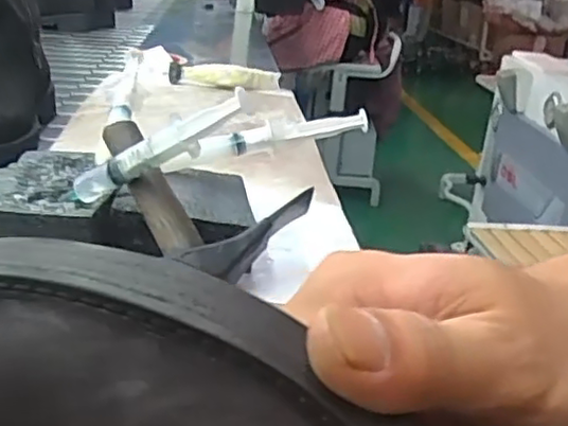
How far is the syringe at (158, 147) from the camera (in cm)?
39.9
